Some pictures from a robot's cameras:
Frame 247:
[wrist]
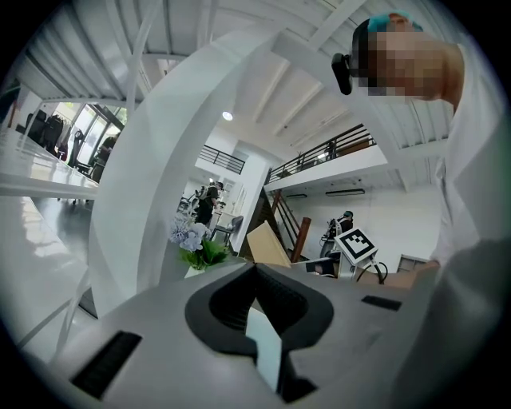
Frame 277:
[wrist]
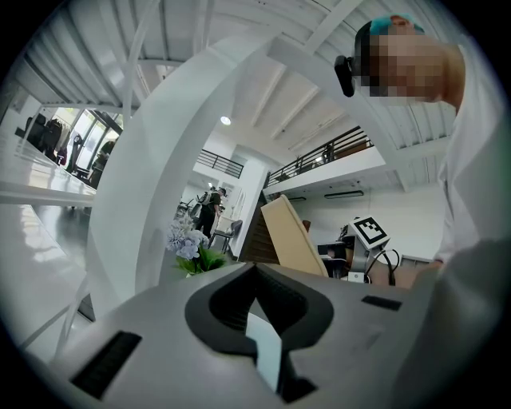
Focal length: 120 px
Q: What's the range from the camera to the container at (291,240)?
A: 0.5 feet.
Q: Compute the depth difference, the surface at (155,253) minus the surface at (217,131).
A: -16.3 feet.
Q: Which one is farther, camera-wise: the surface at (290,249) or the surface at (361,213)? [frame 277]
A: The surface at (361,213).
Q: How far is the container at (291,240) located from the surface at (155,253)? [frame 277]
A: 1.6 feet.
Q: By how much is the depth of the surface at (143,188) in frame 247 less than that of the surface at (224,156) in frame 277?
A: 17.3 feet.
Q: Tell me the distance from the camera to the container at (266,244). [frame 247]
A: 0.6 feet.
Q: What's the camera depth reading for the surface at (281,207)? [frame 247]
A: 14.1 feet.
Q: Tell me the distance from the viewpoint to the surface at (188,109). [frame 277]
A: 1.0 feet.
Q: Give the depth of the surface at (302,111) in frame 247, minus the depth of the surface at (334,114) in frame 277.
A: 2.1 feet.
